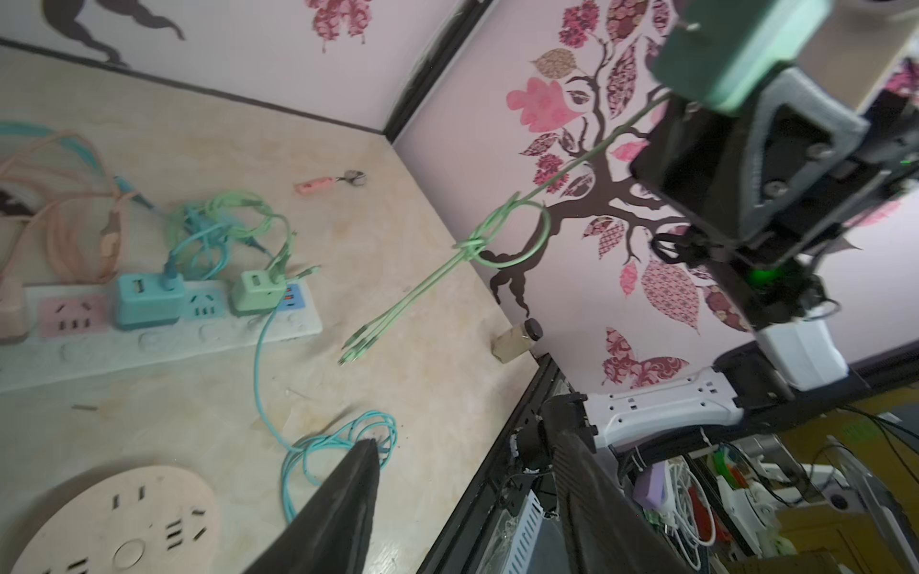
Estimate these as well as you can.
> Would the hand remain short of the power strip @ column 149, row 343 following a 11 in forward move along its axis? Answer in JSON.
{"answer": false}
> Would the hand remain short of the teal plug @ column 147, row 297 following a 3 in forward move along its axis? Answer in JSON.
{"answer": true}
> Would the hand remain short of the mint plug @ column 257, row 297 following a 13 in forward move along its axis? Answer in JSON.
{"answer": false}
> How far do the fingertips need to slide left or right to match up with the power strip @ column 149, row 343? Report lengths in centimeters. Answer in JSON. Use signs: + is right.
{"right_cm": -27.3}
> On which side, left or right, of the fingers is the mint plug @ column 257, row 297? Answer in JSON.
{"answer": "left"}
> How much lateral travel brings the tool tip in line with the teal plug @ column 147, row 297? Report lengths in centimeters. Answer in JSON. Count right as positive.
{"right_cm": -25.4}
